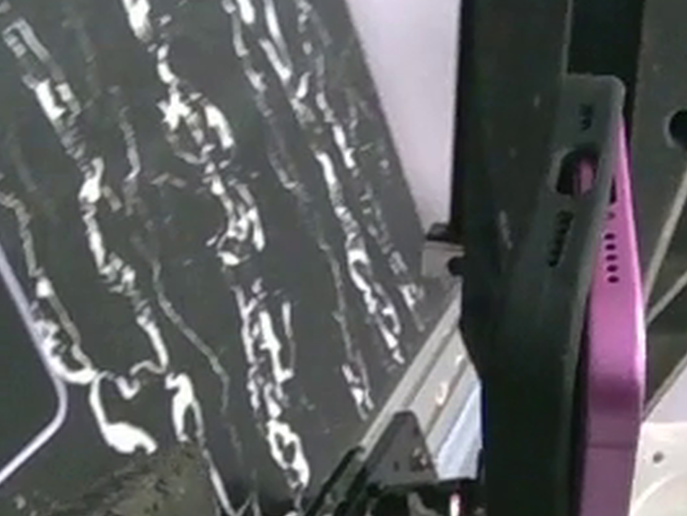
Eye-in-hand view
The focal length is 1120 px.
Prompt: What depth would a depth sensor at the camera report for pixel <667, 167> (centimetres)?
Response: approx. 23.6 cm

Prompt: Estimate how far from the lens pixel <457, 431> is. [centimetres]
Response: approx. 79.1 cm

Prompt: Determine whether pixel <107, 315> is positioned farther from the camera than pixel <613, 387>. True or false?
Response: true

Prompt: Need to know if pixel <325, 73> is further from the camera than pixel <149, 71>. True or false?
Response: true

Prompt: Looking at this photo, what's the depth of pixel <569, 265> (centimetres)?
Response: approx. 14.9 cm

Prompt: Distance, pixel <569, 265> to pixel <613, 387> (centimetres)?
Response: approx. 1.8 cm

